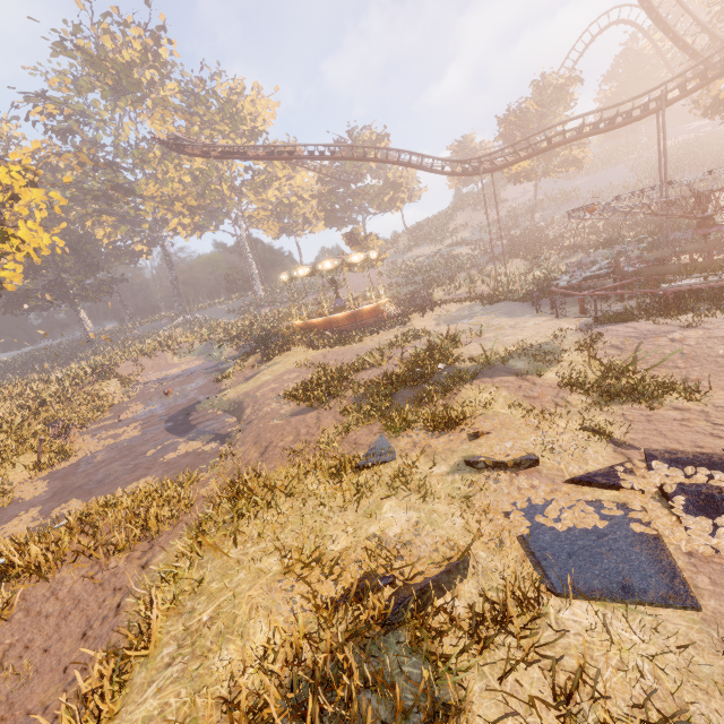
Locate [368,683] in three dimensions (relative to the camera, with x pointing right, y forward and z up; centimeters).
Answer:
(6, 325, -289)

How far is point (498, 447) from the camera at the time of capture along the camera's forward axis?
6.59 m

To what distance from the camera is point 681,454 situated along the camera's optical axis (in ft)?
18.1

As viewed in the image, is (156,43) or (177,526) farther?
(156,43)

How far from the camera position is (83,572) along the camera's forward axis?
6164 millimetres

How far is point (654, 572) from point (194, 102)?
2543 inches

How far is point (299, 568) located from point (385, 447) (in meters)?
3.44

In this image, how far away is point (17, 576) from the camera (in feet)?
19.8

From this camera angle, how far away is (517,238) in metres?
44.8

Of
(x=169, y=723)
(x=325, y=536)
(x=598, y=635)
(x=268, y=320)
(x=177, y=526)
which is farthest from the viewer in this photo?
(x=268, y=320)

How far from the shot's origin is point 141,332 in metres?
61.3

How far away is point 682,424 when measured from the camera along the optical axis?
643cm

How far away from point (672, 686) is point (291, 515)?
460cm

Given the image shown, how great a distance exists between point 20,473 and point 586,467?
18009 millimetres

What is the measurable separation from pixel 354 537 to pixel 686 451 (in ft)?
17.2

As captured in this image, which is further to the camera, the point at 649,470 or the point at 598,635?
the point at 649,470

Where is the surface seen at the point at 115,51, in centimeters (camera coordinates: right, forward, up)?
(-3152, 4638, 3978)

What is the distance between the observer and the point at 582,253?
3188 centimetres

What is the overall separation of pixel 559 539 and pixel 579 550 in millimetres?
268

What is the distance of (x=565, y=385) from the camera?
8.88 meters

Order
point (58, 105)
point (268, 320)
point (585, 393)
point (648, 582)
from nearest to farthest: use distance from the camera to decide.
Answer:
1. point (648, 582)
2. point (585, 393)
3. point (268, 320)
4. point (58, 105)

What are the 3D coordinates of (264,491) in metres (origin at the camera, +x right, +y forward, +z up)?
(-1.79, 6.62, -2.37)

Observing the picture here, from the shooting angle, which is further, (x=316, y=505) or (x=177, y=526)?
(x=177, y=526)
